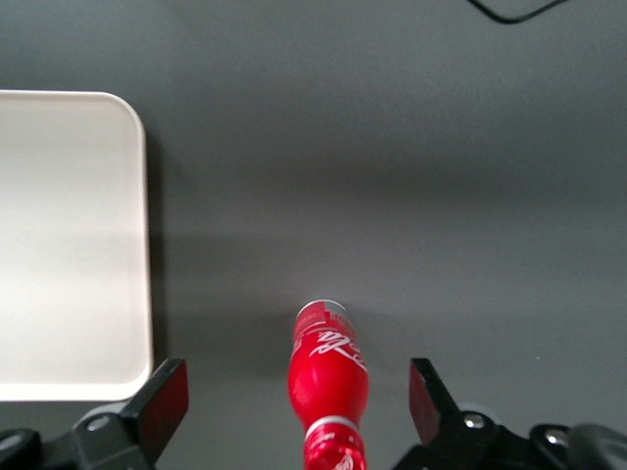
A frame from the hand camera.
How far away from the fingertips is the bottle located at (327, 376)? In meters, please. Roughly is fine. Just the number.
0.07
